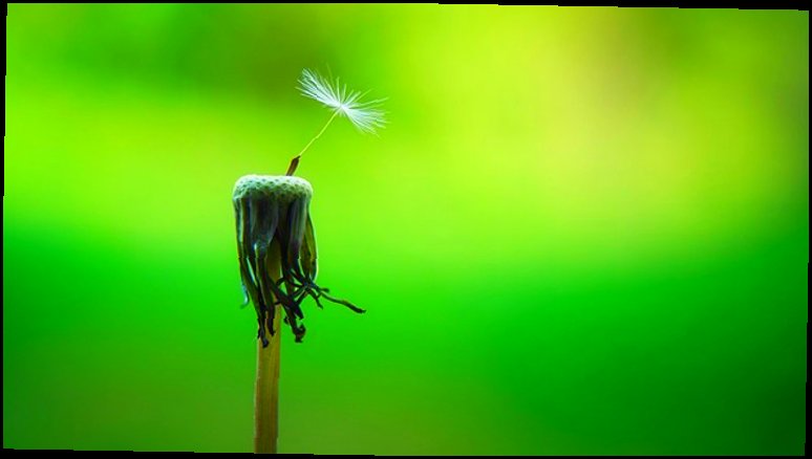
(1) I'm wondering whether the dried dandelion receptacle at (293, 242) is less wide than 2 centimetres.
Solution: Yes
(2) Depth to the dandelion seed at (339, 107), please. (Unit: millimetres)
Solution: 130 millimetres
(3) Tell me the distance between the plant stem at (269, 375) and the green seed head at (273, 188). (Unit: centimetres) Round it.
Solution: 2 centimetres
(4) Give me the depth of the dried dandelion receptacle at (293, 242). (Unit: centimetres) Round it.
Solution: 11 centimetres
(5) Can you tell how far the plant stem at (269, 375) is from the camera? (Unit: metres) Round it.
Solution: 0.12 metres
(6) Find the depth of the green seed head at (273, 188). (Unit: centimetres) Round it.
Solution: 11 centimetres
